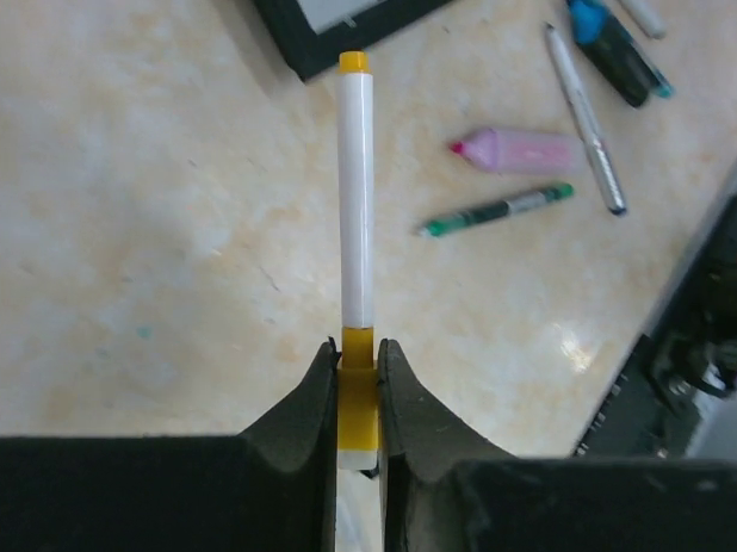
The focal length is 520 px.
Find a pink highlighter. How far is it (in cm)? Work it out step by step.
Position in the image: (500, 149)
Edges: (515, 172), (518, 131)
Apparent span = sqrt((518 - 515)^2 + (172 - 131)^2) = 41 px
Real span: about 2.2 cm
Distance = focal length * real span / apparent span = 520 * 2.2 / 41 = 27.9 cm
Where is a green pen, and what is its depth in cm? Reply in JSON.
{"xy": [531, 199], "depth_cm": 29.6}
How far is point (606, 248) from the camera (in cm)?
35.1
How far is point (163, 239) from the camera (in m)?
0.20
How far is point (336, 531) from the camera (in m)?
0.25
